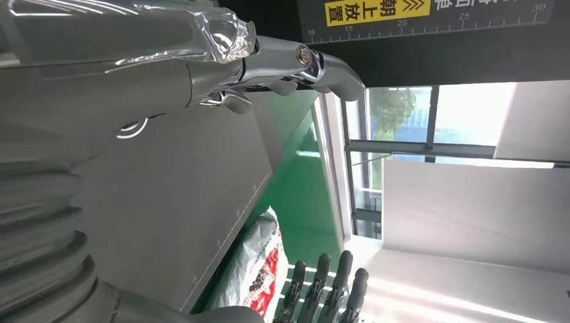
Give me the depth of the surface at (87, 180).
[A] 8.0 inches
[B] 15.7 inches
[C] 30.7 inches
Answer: [A] 8.0 inches
